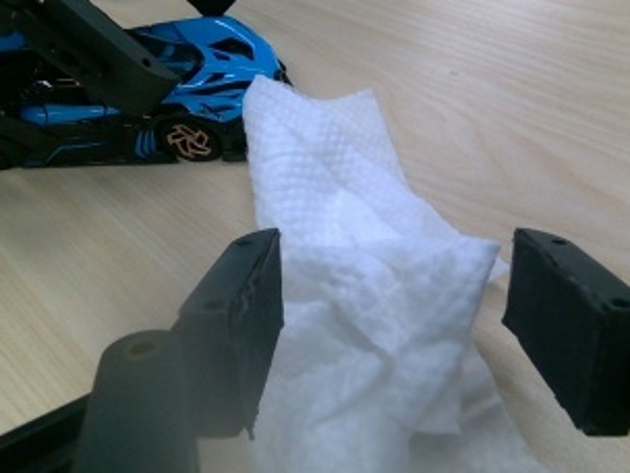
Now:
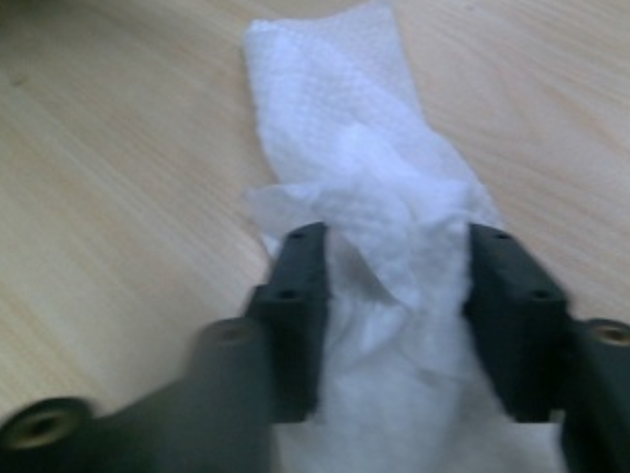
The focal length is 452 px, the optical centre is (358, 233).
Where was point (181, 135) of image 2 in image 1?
[203, 199]
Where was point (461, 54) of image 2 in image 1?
[443, 114]
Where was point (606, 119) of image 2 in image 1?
[575, 162]
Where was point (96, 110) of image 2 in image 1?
[137, 182]
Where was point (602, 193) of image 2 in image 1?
[569, 230]
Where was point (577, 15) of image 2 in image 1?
[551, 71]
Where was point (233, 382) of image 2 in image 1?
on the gripper
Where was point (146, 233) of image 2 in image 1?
[171, 281]
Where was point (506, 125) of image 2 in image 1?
[482, 174]
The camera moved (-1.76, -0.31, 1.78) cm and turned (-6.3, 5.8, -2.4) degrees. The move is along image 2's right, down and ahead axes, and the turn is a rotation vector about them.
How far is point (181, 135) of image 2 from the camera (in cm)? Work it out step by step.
In image 1: (203, 199)
Lens distortion: small
With the camera's turn undone = (203, 199) rotated by (6.3, -5.8, 2.4) degrees = (150, 138)
Shift in x = 150 - 181 = -31 px
Pixels from centre = 150 - 358 = -208 px
Depth = (focal length * move right - pixels from centre * move ahead) / shift = (452 * (-1.76) - (-208) * 1.78) / (-31) = (-795.52 - (-370.24)) / (-31) = -425.28 / (-31) = 13.7 cm
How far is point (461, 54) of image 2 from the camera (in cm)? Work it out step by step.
In image 1: (443, 114)
Lens distortion: small
With the camera's turn undone = (443, 114) rotated by (6.3, -5.8, 2.4) degrees = (405, 64)
Shift in x = 405 - 461 = -56 px
Pixels from centre = 405 - 358 = 47 px
Depth = (focal length * move right - pixels from centre * move ahead) / shift = (452 * (-1.76) - 47 * 1.78) / (-56) = (-795.52 - 83.66) / (-56) = -879.18 / (-56) = 15.7 cm
